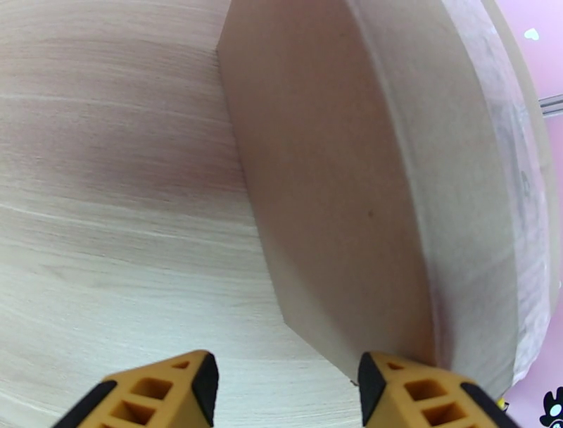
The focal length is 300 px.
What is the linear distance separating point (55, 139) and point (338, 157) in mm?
205

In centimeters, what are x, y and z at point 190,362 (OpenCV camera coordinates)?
(-2.9, 4.3, 7.7)

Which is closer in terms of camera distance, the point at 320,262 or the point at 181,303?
the point at 320,262

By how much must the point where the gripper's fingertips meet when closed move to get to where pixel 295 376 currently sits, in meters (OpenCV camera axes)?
(0.005, 0.085, 0.136)

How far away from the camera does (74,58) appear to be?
0.526ft

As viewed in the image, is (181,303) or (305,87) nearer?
(305,87)

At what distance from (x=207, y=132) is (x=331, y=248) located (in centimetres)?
13.8

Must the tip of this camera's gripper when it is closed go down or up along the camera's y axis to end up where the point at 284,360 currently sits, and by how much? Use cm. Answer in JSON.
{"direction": "down", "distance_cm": 6.7}

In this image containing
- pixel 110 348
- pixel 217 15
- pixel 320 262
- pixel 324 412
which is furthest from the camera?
pixel 324 412

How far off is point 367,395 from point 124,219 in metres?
0.181

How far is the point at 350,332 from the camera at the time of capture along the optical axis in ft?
0.387

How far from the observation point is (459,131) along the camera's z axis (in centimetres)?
7.0

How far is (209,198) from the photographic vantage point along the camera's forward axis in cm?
20.4

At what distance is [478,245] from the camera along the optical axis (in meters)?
0.072

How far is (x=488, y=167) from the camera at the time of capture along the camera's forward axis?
0.244 ft

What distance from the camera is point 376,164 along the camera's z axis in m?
0.075

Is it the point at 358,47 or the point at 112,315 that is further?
the point at 112,315

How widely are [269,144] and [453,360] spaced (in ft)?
0.412

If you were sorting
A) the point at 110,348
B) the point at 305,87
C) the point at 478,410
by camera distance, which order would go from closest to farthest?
the point at 478,410
the point at 305,87
the point at 110,348

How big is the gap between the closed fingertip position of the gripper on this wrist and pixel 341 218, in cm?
5.2

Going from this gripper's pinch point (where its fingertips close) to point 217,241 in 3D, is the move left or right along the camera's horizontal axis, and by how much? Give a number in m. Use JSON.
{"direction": "left", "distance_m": 0.051}

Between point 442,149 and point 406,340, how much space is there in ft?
0.190

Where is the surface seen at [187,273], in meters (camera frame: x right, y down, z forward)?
(-0.069, 0.038, 0.198)

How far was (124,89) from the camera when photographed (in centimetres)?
18.0

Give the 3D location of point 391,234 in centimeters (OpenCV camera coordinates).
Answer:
(2.9, 0.4, 7.8)

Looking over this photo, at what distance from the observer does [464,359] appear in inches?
2.86

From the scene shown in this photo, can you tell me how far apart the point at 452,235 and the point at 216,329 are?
18.3cm
